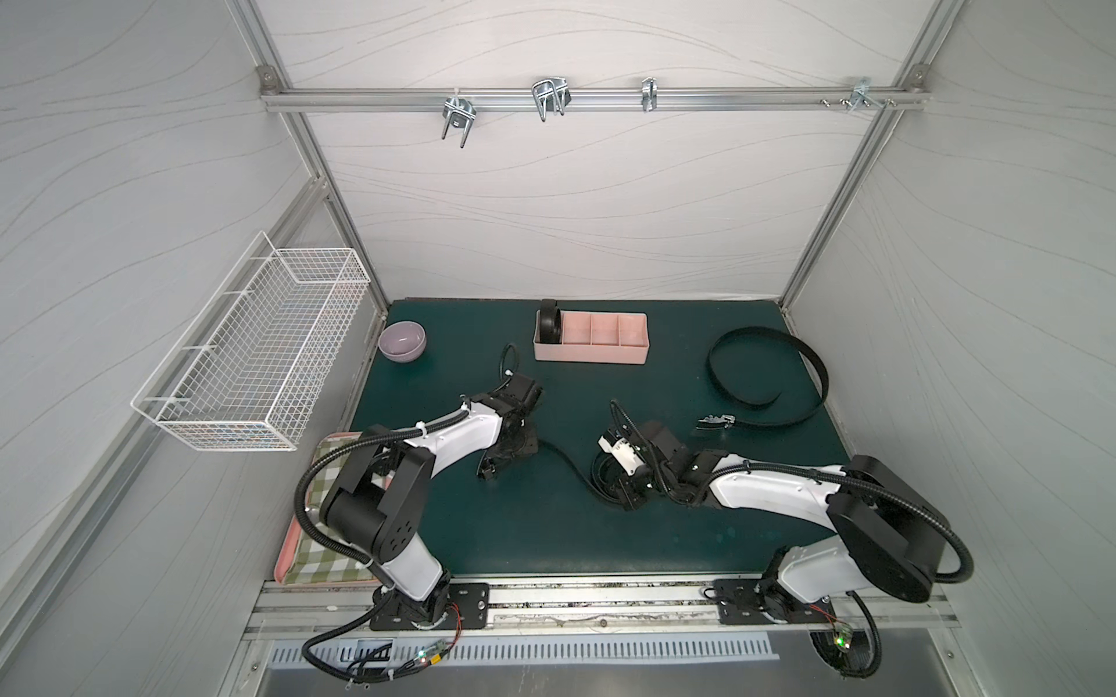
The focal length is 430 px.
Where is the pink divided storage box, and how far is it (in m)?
(621, 338), 1.148 m
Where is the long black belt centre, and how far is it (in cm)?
(550, 321), 102.9 cm
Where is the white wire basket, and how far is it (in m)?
(255, 364), 0.701 m
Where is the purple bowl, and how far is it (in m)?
(401, 341), 1.099 m
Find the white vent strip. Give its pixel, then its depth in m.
(459, 651), 0.712 m
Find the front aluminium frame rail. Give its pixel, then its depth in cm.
(286, 608), 76.2 cm
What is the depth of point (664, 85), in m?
0.774
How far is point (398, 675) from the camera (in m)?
0.681
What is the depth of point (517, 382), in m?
0.767
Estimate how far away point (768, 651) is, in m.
0.714
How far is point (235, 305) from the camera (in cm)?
67.7
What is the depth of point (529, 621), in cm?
74.2
